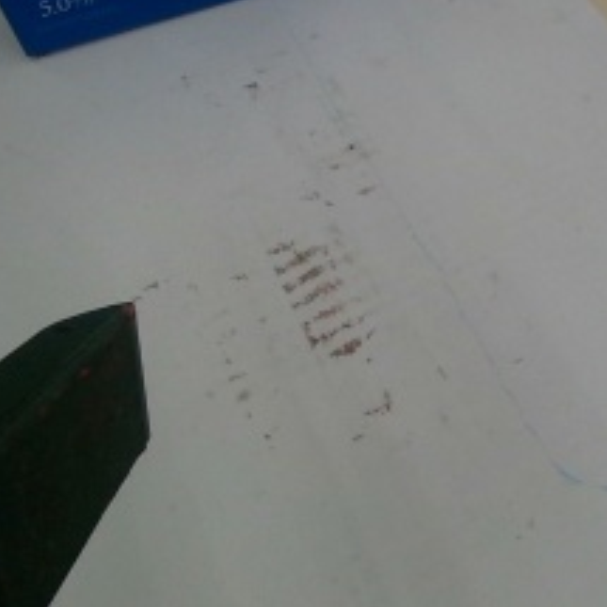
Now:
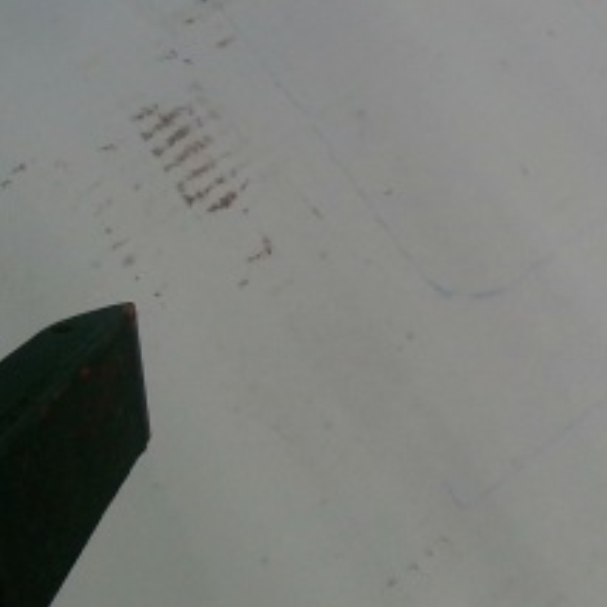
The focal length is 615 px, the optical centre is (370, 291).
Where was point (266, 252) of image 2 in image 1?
[385, 407]
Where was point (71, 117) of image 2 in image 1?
[211, 243]
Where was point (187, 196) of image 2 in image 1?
[312, 337]
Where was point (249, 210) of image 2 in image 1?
[373, 360]
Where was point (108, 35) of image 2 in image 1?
[257, 170]
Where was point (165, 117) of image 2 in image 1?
[300, 254]
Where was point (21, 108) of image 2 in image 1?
[164, 229]
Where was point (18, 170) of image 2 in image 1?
[150, 288]
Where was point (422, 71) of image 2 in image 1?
[558, 242]
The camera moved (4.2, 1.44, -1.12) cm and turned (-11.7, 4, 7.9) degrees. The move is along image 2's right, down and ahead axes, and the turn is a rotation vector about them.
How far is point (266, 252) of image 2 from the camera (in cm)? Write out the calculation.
Match in image 1: (385, 407)
Lens distortion: small
Corrected for the turn = (385, 407) rotated by (11.7, -4, -7.9) degrees = (349, 280)
Shift in x = 349 - 266 = 83 px
Pixels from centre = 349 - 370 = -21 px
Depth = (focal length * move right - pixels from centre * move ahead) / shift = (615 * 4.2 - (-21) * (-1.12)) / 83 = (2583 - 23.52) / 83 = 2559.48 / 83 = 30.8 cm
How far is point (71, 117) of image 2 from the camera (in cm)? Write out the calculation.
Match in image 1: (211, 243)
Lens distortion: small
Corrected for the turn = (211, 243) rotated by (11.7, -4, -7.9) degrees = (143, 138)
Shift in x = 143 - 71 = 72 px
Pixels from centre = 143 - 370 = -227 px
Depth = (focal length * move right - pixels from centre * move ahead) / shift = (615 * 4.2 - (-227) * (-1.12)) / 72 = (2583 - 254.24) / 72 = 2328.76 / 72 = 32.3 cm
